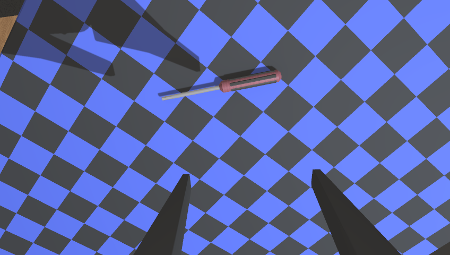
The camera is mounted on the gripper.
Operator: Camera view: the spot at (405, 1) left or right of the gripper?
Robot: Right
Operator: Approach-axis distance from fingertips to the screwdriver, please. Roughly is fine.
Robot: 11 cm
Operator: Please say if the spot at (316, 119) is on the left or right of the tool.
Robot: Right
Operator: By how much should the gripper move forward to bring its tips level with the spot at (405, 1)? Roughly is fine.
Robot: 12 cm
